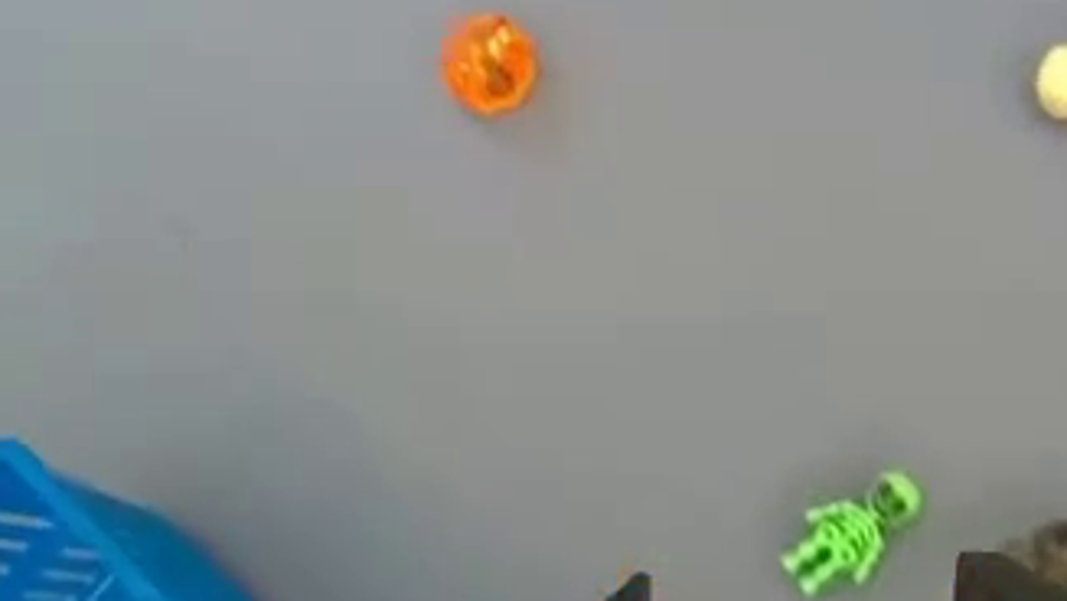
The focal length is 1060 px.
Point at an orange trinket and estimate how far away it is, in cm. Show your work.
Pixel: (487, 63)
Opposite edges: (491, 14), (491, 115)
Apparent size = 115 - 14 = 101 px
Actual size ≈ 2.5 cm
Distance = focal length * actual size / apparent size = 1060 * 2.5 / 101 = 26.2 cm
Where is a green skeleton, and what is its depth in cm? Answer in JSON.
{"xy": [850, 530], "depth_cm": 24.0}
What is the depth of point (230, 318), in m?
0.277
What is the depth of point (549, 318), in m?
0.265
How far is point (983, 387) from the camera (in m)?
0.250
